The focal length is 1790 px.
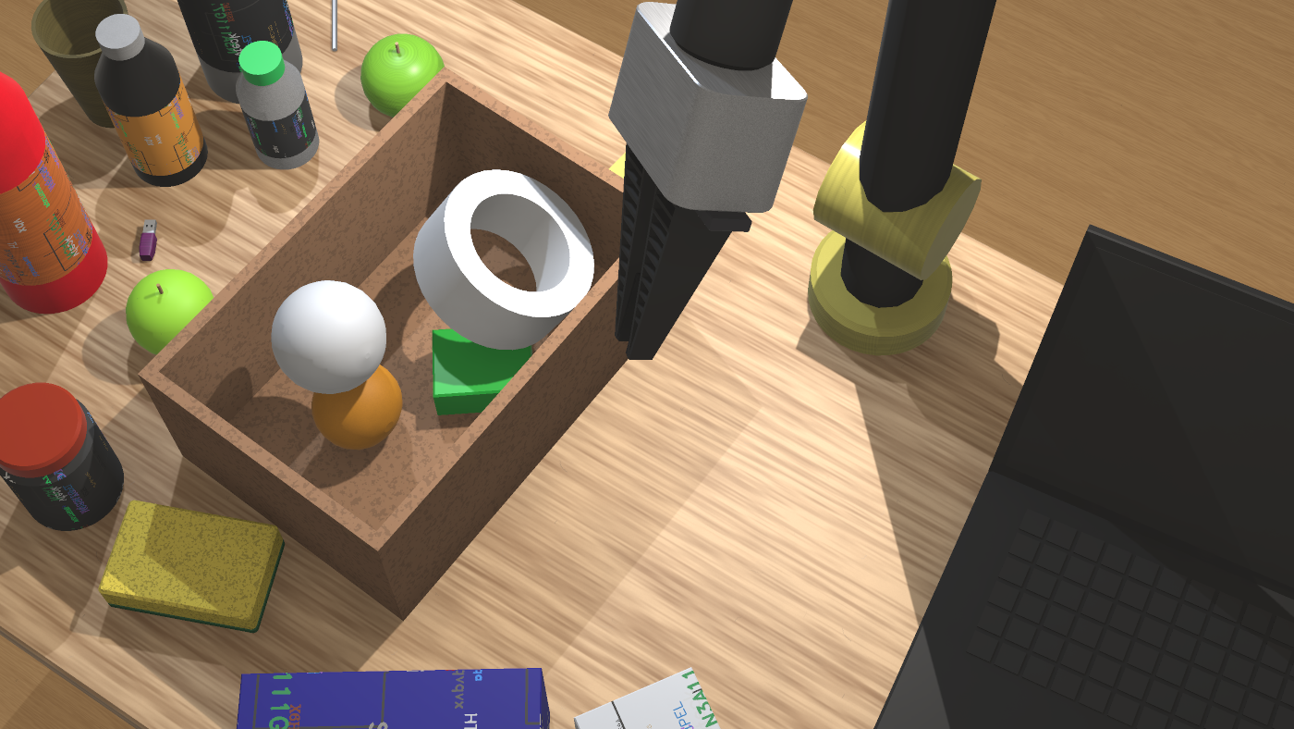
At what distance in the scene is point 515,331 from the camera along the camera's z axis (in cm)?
120.1

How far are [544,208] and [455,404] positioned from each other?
14.8cm

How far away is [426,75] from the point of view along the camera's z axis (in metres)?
1.33

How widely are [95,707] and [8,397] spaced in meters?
0.96

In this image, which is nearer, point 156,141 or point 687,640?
point 687,640

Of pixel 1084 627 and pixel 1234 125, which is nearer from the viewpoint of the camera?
pixel 1084 627

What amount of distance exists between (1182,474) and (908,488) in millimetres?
180

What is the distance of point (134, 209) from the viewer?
1.33 m

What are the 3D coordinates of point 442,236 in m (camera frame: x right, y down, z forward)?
(-0.135, -0.084, 1.182)

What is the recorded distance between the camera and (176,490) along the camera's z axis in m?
1.22

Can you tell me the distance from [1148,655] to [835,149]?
1305 millimetres

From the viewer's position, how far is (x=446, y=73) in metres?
1.24

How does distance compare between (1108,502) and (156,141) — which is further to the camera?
(156,141)

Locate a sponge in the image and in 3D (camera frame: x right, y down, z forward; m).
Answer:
[192, 566], at (-0.295, 0.131, 1.166)

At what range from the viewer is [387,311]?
1.28 meters

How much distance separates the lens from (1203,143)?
7.752 ft

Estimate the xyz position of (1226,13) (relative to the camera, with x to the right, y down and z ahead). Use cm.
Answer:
(79.7, -48.2, 246.5)

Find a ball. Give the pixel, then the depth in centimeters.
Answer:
(328,337), 112.9 centimeters

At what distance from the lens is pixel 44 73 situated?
2.43m
